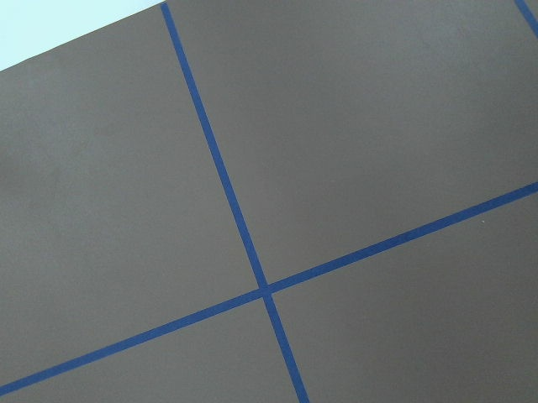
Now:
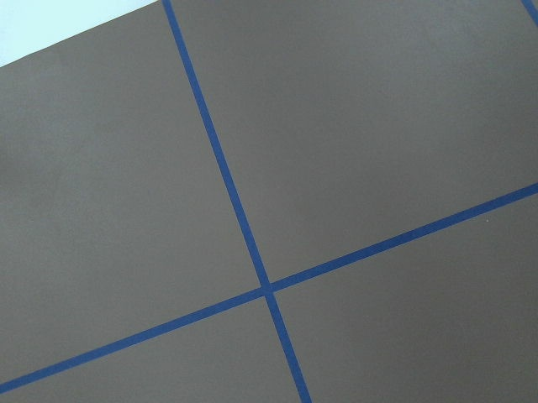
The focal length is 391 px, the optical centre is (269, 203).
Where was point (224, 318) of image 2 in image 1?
[223, 319]
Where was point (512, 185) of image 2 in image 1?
[508, 186]
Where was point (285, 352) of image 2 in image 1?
[283, 353]
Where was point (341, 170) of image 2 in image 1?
[338, 172]
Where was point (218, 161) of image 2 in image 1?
[217, 164]
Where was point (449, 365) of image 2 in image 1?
[446, 365]
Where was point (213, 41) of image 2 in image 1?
[211, 45]
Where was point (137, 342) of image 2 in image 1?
[136, 344]
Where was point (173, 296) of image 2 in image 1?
[172, 298]
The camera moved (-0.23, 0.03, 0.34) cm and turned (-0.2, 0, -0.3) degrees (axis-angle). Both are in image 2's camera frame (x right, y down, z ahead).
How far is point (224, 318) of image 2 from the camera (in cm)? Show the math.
Same point in image 1: (223, 319)
Lens distortion: small
With the camera's turn undone = (223, 319) rotated by (0.2, 0, 0.3) degrees = (222, 317)
Shift in x = 222 - 224 = -2 px, too small to triangulate
Estimated depth ≈ 42.4 cm
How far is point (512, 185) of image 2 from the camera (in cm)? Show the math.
Same point in image 1: (508, 186)
Lens distortion: small
With the camera's turn undone = (508, 186) rotated by (0.2, 0, 0.3) degrees = (508, 186)
Shift in x = 508 - 512 = -4 px, too small to triangulate
Estimated depth ≈ 41.6 cm
